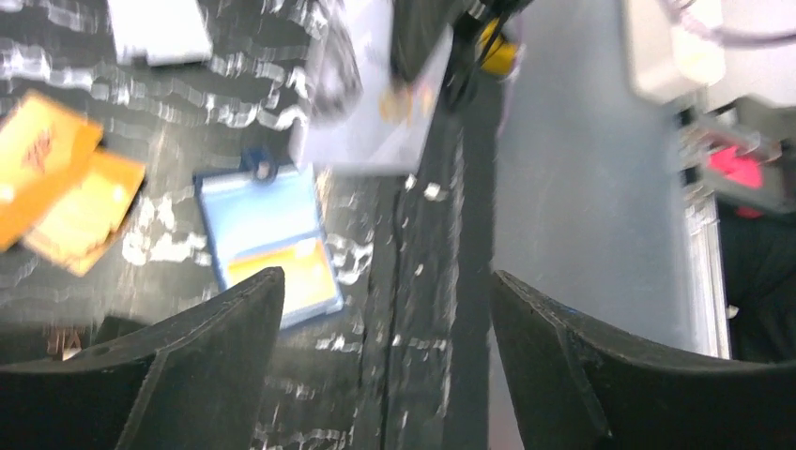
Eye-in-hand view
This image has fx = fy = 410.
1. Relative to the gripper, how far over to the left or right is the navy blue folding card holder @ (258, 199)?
left by 11.3 cm
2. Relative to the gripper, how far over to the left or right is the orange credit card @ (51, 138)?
left by 25.8 cm
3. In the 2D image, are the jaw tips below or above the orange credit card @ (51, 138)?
below
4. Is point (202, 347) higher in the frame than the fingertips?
no
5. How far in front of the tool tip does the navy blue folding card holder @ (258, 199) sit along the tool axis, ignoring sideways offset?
about 16.3 cm
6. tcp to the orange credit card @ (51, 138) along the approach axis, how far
about 16.8 cm
